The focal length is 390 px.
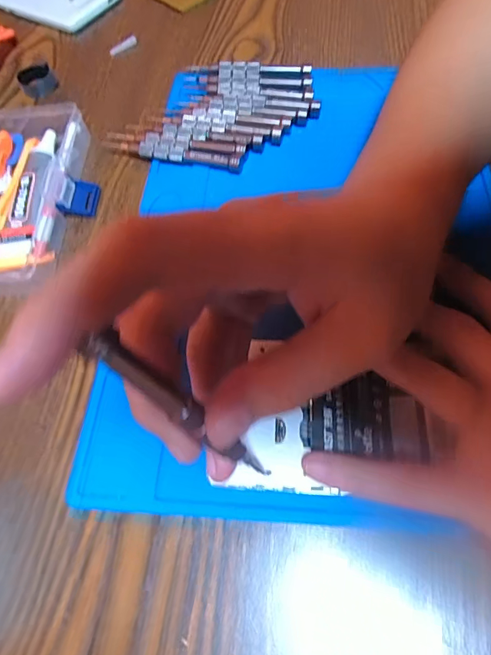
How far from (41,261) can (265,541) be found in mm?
204

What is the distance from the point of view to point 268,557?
0.174m

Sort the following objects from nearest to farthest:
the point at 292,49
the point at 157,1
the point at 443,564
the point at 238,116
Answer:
the point at 443,564, the point at 238,116, the point at 292,49, the point at 157,1

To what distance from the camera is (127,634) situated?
16.9 cm

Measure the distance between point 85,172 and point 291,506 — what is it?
25.7 centimetres

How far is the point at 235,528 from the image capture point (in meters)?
0.179

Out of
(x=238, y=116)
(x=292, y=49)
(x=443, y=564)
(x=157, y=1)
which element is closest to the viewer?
(x=443, y=564)

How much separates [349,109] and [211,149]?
11.2 cm

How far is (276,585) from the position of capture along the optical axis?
0.558ft

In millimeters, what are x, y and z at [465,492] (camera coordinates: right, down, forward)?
(82, 60, 146)

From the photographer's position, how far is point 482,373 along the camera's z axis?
6.40 inches

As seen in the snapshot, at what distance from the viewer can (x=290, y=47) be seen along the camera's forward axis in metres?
0.324

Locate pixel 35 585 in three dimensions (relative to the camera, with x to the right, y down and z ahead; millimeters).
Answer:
(-90, 110, 181)

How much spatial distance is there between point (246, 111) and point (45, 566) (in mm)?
296

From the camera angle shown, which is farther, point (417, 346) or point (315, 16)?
point (315, 16)

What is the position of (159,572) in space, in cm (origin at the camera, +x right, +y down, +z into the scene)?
(-3.6, 10.4, 17.6)

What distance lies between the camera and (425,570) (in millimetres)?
166

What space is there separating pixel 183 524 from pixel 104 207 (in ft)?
0.666

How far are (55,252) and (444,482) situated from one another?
24.6 cm

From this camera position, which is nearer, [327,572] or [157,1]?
[327,572]

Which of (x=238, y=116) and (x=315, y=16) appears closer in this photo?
(x=238, y=116)

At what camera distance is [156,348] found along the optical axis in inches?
4.59

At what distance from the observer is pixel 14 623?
0.176m
